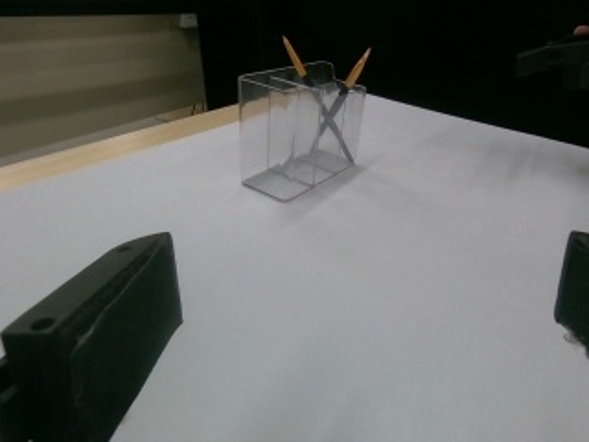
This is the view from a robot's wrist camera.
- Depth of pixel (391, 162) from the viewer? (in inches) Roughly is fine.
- 18 in
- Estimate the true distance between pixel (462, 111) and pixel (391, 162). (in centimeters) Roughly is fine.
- 65 cm
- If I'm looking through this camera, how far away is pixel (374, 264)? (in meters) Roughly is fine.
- 0.30 m
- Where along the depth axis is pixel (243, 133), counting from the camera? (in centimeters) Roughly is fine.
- 36 cm
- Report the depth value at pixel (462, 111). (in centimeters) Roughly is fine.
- 98 cm
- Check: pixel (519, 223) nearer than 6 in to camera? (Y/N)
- N
